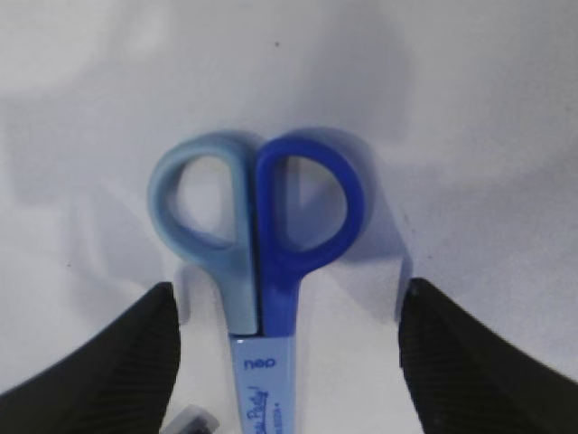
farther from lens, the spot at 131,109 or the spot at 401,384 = the spot at 401,384
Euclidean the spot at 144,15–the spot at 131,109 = 2.1 cm
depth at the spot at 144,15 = 9.6 cm
